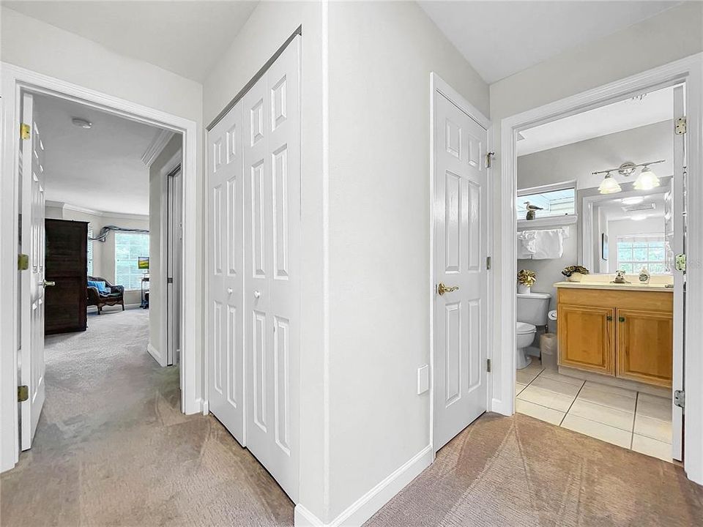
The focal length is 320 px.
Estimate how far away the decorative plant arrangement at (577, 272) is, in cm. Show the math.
Edge pixels: (561, 272), (589, 272)
Physical size ≈ 28.6 cm
Apparent size = 589 - 561 = 28 px
Depth = focal length × physical size / apparent size = 320 × 28.6 / 28 = 326.9 cm
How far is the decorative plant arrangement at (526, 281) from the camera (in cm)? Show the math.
Edge pixels: (526, 269), (526, 293)
Physical size ≈ 26.8 cm
Apparent size = 293 - 269 = 24 px
Depth = focal length × physical size / apparent size = 320 × 26.8 / 24 = 357.3 cm
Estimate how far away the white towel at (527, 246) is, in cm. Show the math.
Edge pixels: (526, 230), (526, 259)
Physical size ≈ 32.5 cm
Apparent size = 259 - 230 = 29 px
Depth = focal length × physical size / apparent size = 320 × 32.5 / 29 = 358.6 cm
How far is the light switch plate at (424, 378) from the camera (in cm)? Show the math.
Edge pixels: (423, 365), (423, 394)
Physical size ≈ 14.6 cm
Apparent size = 394 - 365 = 29 px
Depth = focal length × physical size / apparent size = 320 × 14.6 / 29 = 161.1 cm
